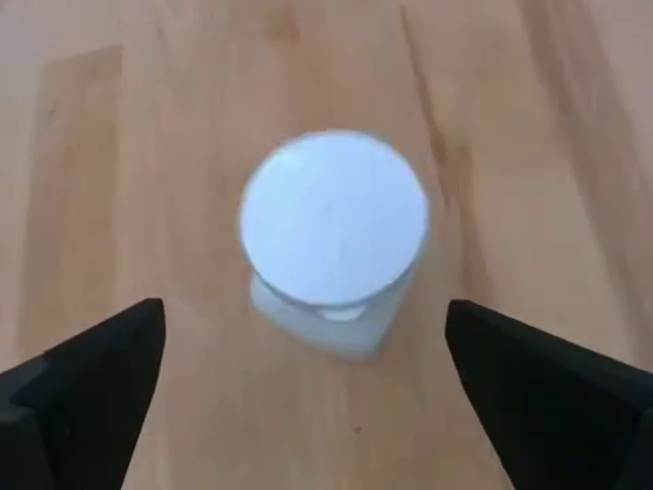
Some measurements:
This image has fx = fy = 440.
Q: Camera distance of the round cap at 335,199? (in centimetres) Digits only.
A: 9.5
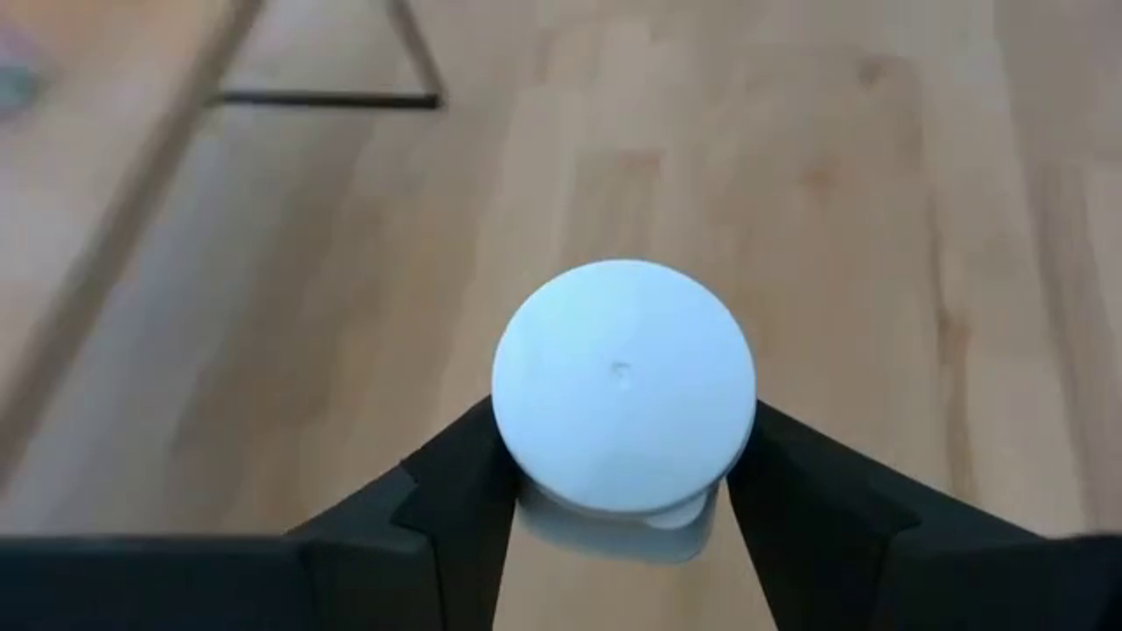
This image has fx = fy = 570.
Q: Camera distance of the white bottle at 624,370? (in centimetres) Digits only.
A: 8.2
